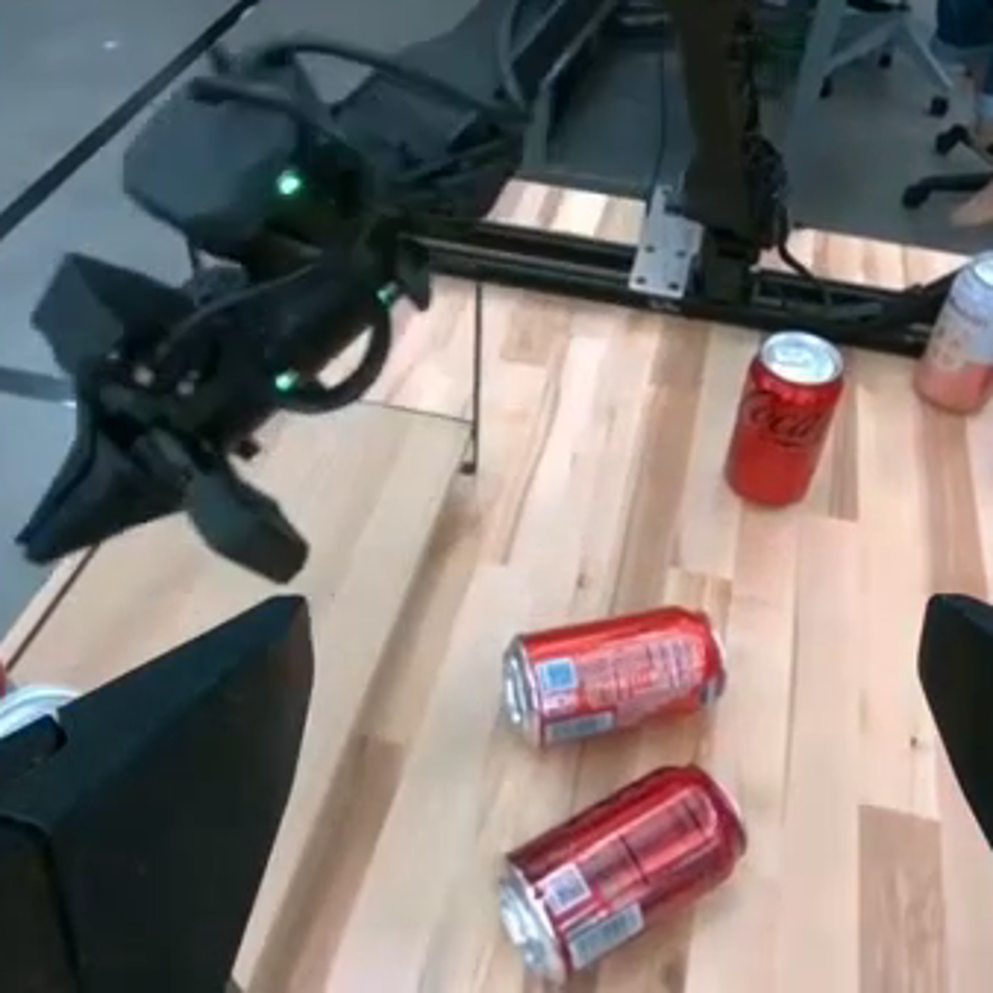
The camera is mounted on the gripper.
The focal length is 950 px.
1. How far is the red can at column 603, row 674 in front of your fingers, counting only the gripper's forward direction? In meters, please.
0.363 meters in the pointing direction.
